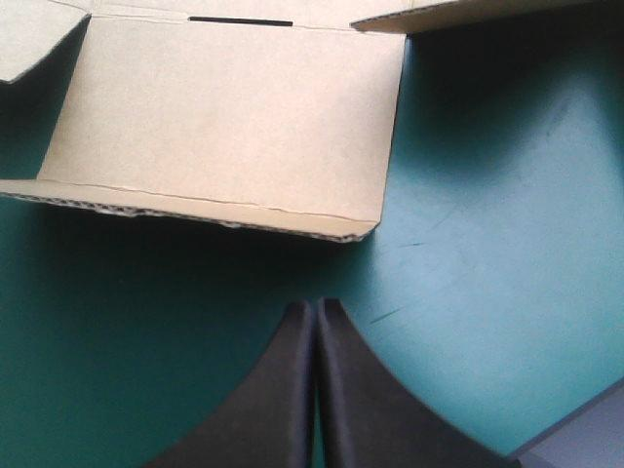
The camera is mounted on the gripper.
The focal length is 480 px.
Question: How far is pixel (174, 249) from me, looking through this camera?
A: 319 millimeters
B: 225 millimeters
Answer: B: 225 millimeters

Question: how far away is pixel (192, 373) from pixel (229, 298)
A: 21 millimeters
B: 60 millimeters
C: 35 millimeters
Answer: C: 35 millimeters

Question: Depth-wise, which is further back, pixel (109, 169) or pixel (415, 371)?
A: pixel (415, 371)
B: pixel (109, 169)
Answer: B: pixel (109, 169)

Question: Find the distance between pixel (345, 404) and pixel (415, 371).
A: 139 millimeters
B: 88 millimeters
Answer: A: 139 millimeters

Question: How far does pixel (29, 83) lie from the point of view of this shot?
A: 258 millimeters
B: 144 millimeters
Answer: A: 258 millimeters

